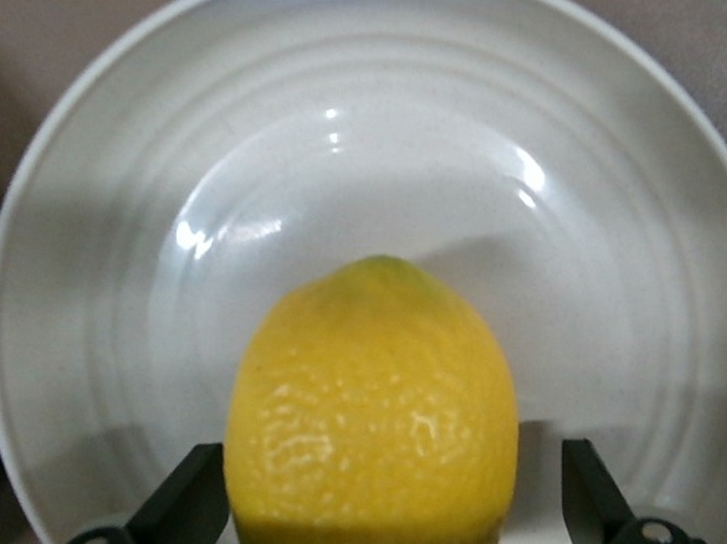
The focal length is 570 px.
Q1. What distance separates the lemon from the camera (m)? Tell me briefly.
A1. Looks like 0.098 m.

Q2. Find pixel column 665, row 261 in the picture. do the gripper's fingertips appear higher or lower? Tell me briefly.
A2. The gripper's fingertips are lower in the picture.

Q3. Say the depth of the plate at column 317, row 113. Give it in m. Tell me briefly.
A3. The depth is 0.147 m.

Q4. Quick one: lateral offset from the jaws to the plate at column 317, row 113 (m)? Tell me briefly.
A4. It comes to 0.019 m left.

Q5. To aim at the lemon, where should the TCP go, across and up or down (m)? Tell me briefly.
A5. Go 0.000 m left and 0.032 m up.

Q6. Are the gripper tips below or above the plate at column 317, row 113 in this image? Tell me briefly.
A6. In the image, the gripper tips are below the plate at column 317, row 113.

